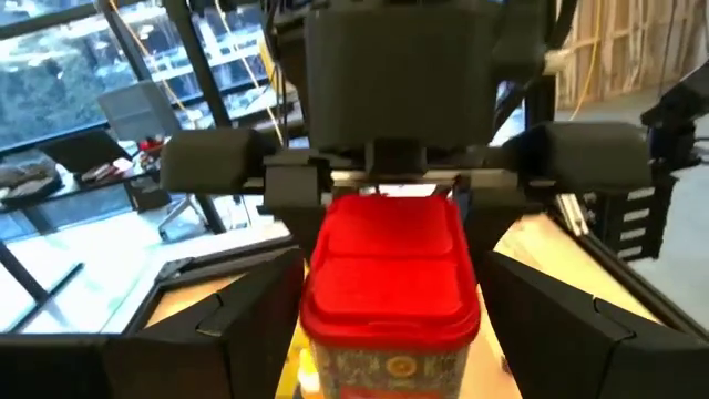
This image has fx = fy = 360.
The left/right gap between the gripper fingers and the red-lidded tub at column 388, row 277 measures 0.2 cm to the left.
